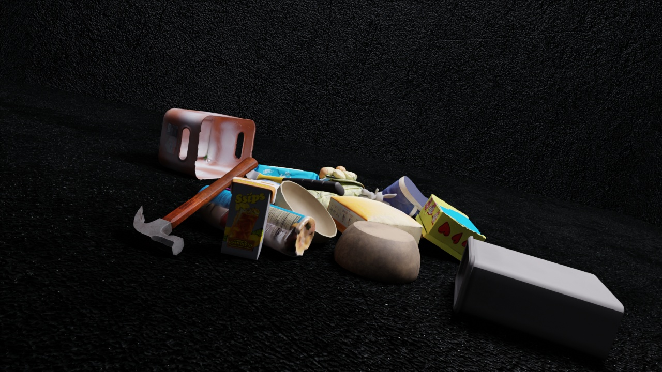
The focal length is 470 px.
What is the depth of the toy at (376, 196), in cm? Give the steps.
Edges: (361, 189), (394, 197)
Physical size parallel to the image plane ≈ 8.6 cm
Apparent size = sqrt((394 - 361)^2 + (197 - 189)^2) = 34 px
Distance = focal length * physical size / apparent size = 470 * 8.6 / 34 = 118.9 cm
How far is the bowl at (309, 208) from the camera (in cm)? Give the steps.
Edges: (281, 183), (335, 236)
Physical size parallel to the image plane ≈ 15.3 cm
Apparent size = sqrt((335 - 281)^2 + (236 - 183)^2) = 76 px
Distance = focal length * physical size / apparent size = 470 * 15.3 / 76 = 94.6 cm
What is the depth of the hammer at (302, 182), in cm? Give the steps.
Edges: (248, 172), (344, 189)
Physical size parallel to the image plane ≈ 23.3 cm
Apparent size = sqrt((344 - 248)^2 + (189 - 172)^2) = 97 px
Distance = focal length * physical size / apparent size = 470 * 23.3 / 97 = 112.9 cm
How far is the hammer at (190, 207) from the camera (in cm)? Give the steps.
Edges: (256, 160), (172, 254)
Physical size parallel to the image plane ≈ 22.5 cm
Apparent size = sqrt((256 - 172)^2 + (254 - 160)^2) = 126 px
Distance = focal length * physical size / apparent size = 470 * 22.5 / 126 = 83.9 cm
